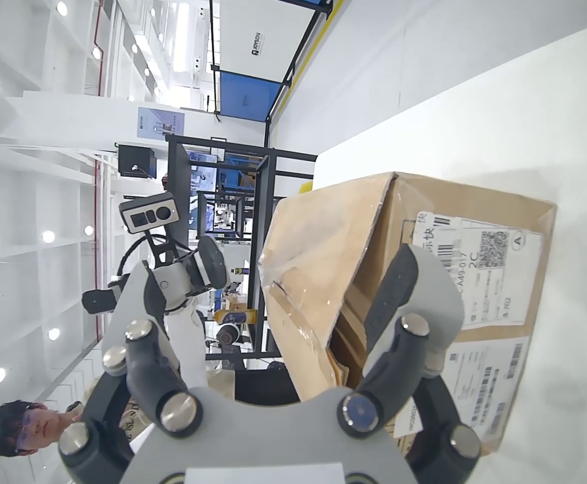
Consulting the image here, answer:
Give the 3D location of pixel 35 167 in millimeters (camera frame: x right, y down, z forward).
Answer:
(-4094, -1171, 3433)

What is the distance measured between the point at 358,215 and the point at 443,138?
21.9cm

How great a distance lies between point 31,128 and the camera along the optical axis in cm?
315.0

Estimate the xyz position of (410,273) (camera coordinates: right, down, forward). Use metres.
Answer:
(0.040, 0.012, 0.086)

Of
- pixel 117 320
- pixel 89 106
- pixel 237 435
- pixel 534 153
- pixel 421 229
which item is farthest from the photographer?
pixel 89 106

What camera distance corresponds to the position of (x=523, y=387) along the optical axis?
211mm

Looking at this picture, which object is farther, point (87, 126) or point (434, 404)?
point (87, 126)

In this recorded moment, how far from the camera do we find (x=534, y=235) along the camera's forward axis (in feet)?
0.621

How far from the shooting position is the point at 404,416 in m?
0.181

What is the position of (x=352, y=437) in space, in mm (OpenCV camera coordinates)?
(14, 46, 58)

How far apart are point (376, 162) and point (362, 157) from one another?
5.4 cm

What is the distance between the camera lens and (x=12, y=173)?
10.243ft

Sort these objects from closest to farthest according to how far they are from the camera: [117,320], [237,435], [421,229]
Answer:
[237,435]
[117,320]
[421,229]

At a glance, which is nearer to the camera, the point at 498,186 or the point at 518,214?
the point at 518,214

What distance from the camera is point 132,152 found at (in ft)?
11.900

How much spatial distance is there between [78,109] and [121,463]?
16.204 ft

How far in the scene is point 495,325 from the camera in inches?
7.60

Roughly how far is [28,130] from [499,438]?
5391mm

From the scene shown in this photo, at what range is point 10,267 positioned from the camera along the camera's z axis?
3.172m

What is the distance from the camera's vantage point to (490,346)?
0.196 metres

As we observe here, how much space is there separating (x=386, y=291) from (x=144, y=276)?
0.094 m

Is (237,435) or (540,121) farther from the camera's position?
(540,121)
